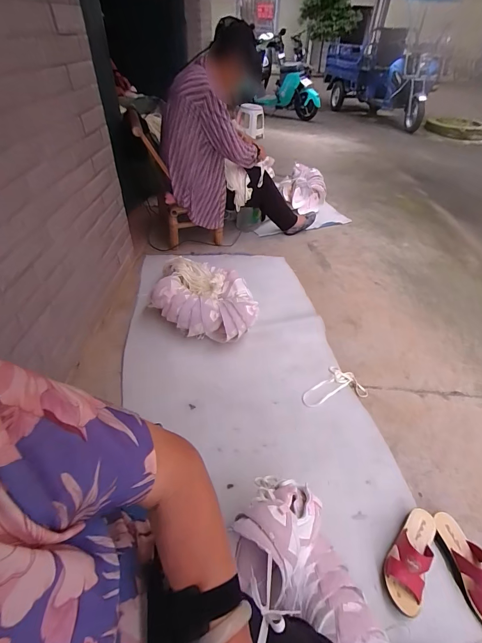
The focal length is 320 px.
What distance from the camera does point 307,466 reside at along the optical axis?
3.108 ft

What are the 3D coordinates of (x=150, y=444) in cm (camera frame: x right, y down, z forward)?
(-8.4, 11.3, 29.3)

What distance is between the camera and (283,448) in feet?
3.199

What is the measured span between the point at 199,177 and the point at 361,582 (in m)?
1.566

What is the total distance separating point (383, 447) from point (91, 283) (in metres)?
1.118

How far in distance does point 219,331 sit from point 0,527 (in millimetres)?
1061

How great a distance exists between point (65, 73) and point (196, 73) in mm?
580

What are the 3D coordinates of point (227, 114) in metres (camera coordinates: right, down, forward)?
(-0.058, -0.880, 1.344)

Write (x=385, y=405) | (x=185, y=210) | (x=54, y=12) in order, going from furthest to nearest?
(x=185, y=210) → (x=385, y=405) → (x=54, y=12)

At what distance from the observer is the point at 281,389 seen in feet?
3.706

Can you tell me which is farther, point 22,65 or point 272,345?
point 272,345

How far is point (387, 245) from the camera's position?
6.667ft

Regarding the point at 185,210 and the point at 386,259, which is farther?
the point at 386,259

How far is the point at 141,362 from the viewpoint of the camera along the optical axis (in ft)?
3.815

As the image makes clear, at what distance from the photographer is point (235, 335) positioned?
1210 mm

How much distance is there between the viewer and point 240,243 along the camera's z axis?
1.805 m

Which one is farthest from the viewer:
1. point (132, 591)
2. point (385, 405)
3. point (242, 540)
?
point (385, 405)

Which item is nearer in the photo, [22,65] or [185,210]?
[22,65]

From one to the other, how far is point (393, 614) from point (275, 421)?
1.687 feet

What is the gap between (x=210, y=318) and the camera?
1155 millimetres

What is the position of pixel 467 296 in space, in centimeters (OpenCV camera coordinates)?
(115.9, -13.0, 162.3)

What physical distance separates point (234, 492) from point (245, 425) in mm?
200

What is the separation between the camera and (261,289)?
1.529 m
